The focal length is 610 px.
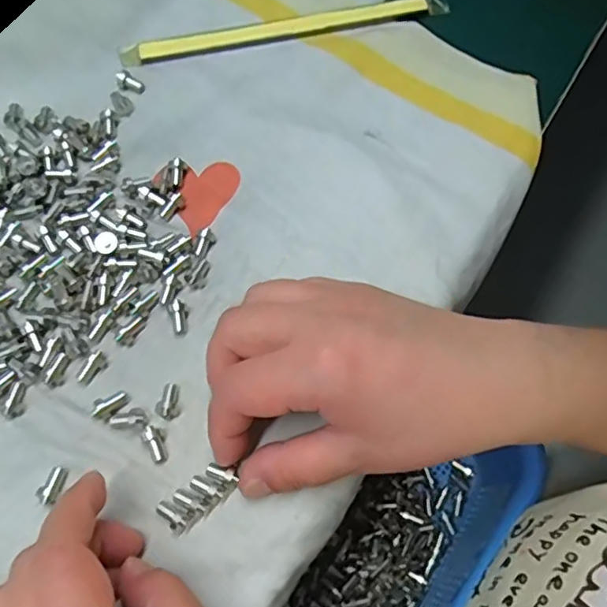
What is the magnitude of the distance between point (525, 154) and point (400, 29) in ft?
0.357

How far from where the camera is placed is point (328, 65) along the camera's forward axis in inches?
13.79

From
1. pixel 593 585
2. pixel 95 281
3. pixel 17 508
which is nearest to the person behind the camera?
pixel 593 585

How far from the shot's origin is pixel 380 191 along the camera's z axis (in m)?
0.314

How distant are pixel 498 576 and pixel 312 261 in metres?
0.164

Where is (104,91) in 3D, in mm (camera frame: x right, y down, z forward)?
(-112, -120, 339)

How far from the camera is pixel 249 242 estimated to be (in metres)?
0.308

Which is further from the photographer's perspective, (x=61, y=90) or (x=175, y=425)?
(x=61, y=90)

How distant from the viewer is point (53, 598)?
0.190 meters

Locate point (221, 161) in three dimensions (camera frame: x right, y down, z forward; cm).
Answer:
(-4.4, -7.6, 32.6)

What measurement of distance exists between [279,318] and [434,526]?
22.6 cm

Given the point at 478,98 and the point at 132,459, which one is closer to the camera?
the point at 132,459

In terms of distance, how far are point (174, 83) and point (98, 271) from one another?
0.404 ft

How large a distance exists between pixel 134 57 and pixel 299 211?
0.141 metres

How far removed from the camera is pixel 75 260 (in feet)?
0.969

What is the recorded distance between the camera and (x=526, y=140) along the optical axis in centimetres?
33.5

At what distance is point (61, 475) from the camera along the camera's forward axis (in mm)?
261

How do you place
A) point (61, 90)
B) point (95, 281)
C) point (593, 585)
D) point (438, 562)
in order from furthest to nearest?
point (438, 562), point (61, 90), point (95, 281), point (593, 585)

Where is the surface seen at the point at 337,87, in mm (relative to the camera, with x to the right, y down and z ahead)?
(20, -124, 344)

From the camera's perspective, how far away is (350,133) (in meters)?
0.333

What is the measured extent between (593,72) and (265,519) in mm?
1864

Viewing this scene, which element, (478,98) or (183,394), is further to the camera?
(478,98)

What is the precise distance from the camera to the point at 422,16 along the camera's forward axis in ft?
1.221
